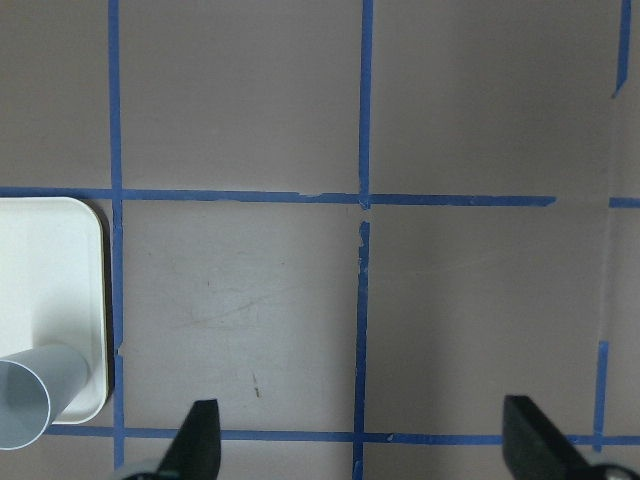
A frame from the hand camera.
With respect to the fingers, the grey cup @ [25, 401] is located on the left.
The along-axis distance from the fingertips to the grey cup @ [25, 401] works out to 10.1 inches.
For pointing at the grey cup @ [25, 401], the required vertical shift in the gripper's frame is down.
